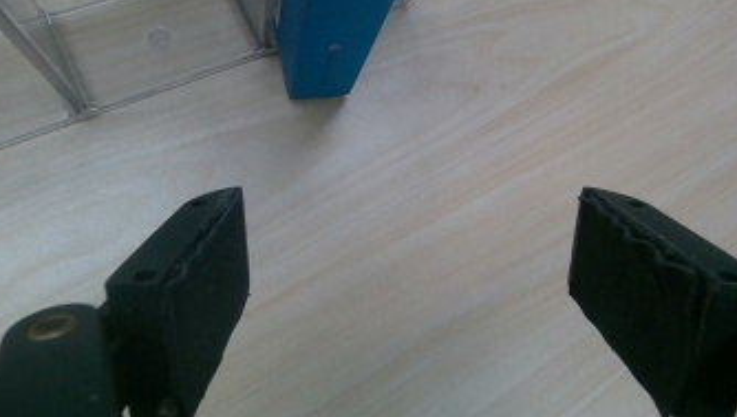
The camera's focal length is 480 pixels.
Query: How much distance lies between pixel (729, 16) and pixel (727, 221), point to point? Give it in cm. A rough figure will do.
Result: Approximately 13cm.
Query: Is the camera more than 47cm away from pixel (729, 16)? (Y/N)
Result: N
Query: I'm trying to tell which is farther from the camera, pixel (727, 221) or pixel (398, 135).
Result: Pixel (727, 221) sits farther back.
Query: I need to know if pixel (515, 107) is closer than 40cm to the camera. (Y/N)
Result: Y
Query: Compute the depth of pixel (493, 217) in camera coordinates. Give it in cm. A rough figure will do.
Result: The depth is 23cm.
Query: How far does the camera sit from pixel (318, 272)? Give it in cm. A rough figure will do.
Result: Looks like 20cm.
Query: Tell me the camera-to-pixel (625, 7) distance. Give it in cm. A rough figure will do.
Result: Looks like 27cm.
